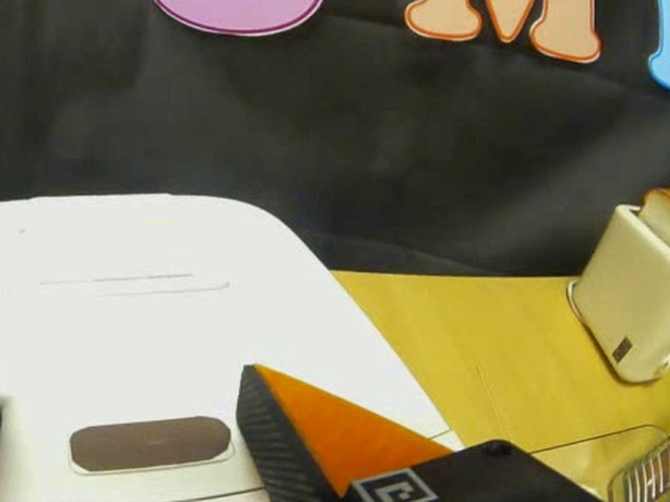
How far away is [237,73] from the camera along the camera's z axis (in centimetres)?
56.5

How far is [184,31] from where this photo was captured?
52.4 cm

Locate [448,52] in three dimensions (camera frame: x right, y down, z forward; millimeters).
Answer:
(174, -274, 572)

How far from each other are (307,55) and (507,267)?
0.52m

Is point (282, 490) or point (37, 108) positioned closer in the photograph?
point (282, 490)

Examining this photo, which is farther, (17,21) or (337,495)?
(17,21)

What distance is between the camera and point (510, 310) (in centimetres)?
58.7

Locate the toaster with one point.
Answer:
(647, 296)

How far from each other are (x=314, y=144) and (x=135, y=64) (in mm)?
271

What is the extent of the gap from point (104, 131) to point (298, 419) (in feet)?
1.90

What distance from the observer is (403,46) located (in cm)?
56.6

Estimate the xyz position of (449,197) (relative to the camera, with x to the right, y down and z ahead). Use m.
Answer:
(0.178, -0.081, 0.705)

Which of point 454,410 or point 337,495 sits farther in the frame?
point 454,410

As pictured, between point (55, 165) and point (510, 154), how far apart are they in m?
0.67

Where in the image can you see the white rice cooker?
(120, 319)

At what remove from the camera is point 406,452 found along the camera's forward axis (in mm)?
113

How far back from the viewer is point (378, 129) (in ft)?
2.07

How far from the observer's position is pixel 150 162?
0.61 metres

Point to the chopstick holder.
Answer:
(654, 477)

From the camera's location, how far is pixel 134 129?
57.5cm
